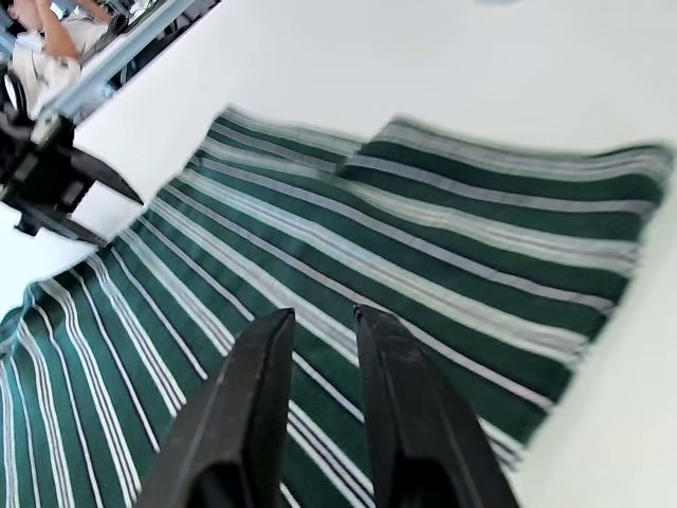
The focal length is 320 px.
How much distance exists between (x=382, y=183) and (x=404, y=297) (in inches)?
3.28

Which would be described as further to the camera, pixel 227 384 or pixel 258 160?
pixel 258 160

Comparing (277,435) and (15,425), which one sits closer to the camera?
(277,435)

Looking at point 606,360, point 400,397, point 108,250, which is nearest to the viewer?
point 400,397

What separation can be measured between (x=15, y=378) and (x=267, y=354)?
31.2 centimetres

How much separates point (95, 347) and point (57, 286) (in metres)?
0.103

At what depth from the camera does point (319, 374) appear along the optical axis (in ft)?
0.540

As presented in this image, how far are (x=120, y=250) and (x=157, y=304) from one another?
0.322 ft

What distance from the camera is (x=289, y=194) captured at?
0.242 meters

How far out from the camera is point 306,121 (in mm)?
280

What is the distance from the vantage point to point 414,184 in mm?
198

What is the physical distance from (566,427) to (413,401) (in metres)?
0.099

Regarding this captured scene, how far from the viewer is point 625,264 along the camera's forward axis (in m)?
0.134

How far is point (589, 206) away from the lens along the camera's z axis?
0.495 ft

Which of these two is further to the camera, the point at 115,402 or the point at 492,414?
the point at 115,402

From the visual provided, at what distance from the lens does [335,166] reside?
234mm

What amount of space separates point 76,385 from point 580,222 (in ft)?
1.082

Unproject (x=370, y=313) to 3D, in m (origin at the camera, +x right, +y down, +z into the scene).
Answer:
(0.010, 0.011, 0.092)

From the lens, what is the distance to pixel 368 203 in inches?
8.10

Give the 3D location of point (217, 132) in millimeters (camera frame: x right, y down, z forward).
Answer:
(-125, -150, 337)

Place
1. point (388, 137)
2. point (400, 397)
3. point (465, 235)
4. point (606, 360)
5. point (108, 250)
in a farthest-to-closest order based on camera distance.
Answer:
point (108, 250), point (388, 137), point (465, 235), point (606, 360), point (400, 397)

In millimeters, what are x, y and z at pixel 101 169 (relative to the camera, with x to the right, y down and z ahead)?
(-180, -81, 245)

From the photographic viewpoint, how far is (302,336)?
18.0cm
